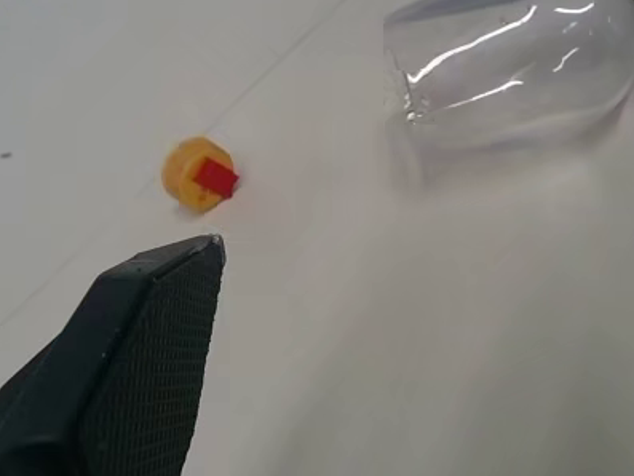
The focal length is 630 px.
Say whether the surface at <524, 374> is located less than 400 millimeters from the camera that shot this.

yes

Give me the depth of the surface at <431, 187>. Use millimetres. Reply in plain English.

Around 248 millimeters.

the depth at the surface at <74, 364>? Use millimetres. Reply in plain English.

I'd say 66 millimeters.

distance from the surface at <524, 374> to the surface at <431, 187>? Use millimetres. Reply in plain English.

About 92 millimeters.

